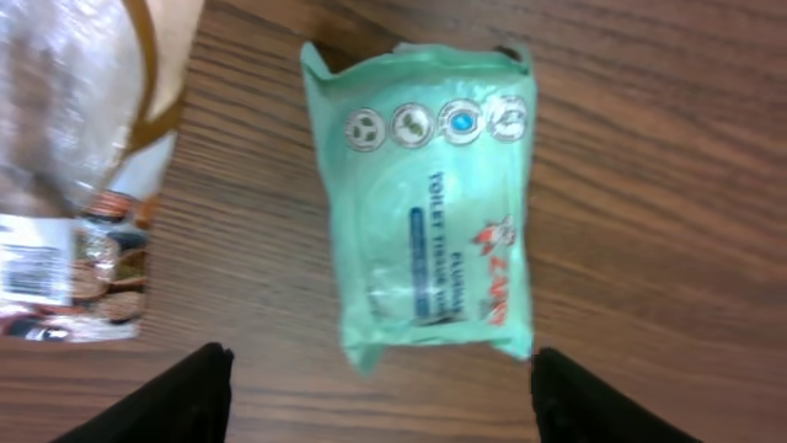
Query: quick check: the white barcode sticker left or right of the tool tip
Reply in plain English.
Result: Going by the photo, left.
